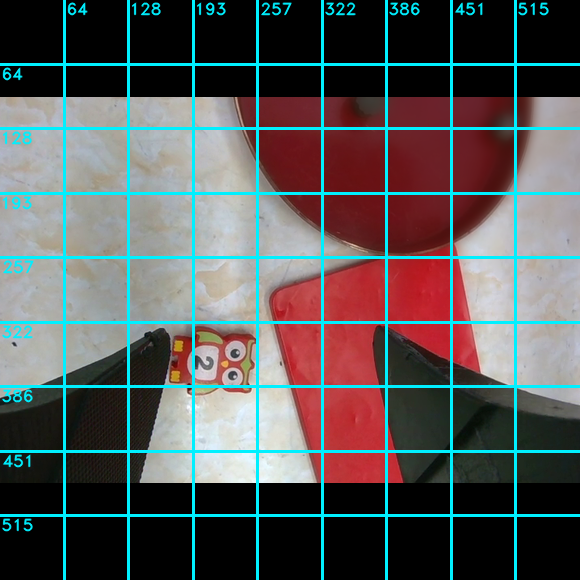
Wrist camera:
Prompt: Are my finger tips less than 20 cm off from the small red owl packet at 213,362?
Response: yes

